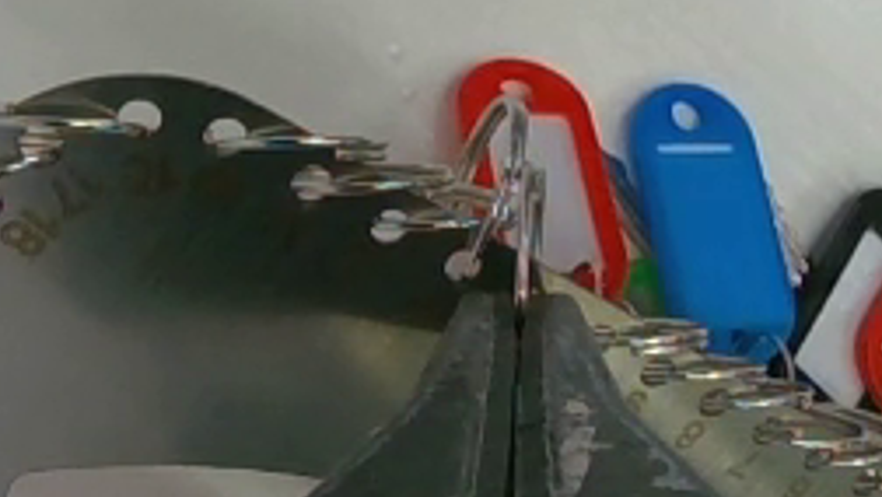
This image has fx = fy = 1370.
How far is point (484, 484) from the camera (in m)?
0.092
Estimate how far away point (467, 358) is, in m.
0.120
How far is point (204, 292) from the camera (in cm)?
16.5
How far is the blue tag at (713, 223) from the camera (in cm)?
23.4
